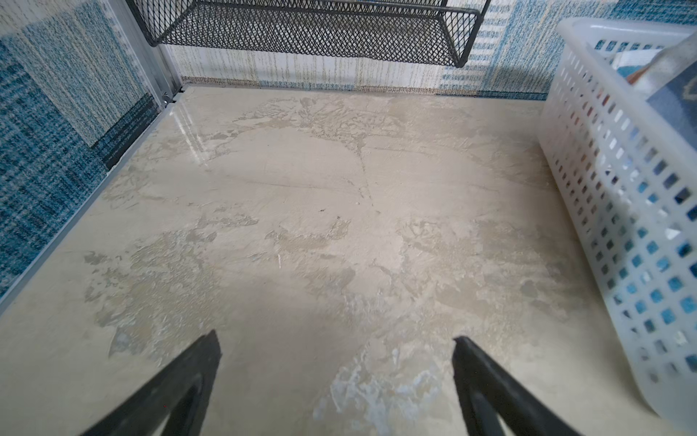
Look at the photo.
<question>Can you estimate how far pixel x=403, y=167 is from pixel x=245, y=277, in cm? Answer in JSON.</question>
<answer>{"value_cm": 18.9}</answer>
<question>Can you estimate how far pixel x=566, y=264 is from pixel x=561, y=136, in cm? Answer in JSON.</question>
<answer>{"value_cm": 12.1}</answer>
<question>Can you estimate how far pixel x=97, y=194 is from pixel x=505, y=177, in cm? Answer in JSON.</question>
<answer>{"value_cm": 42.1}</answer>
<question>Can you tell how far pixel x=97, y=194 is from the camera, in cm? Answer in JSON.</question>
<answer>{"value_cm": 24.3}</answer>
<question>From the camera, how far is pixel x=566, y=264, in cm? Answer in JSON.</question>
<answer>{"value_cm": 20.1}</answer>
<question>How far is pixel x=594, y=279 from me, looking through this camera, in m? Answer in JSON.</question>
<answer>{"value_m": 0.194}</answer>
